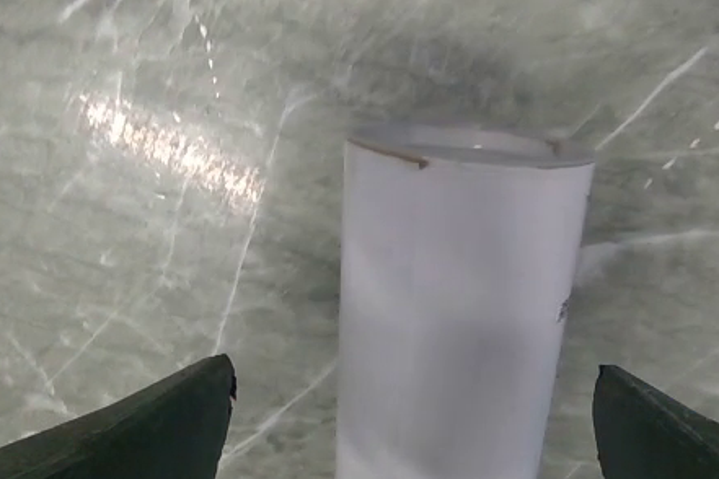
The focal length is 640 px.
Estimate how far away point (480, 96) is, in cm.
19.7
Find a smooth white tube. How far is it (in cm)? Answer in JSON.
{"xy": [462, 228], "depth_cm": 14.3}
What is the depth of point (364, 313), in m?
0.162
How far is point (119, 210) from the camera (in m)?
0.202
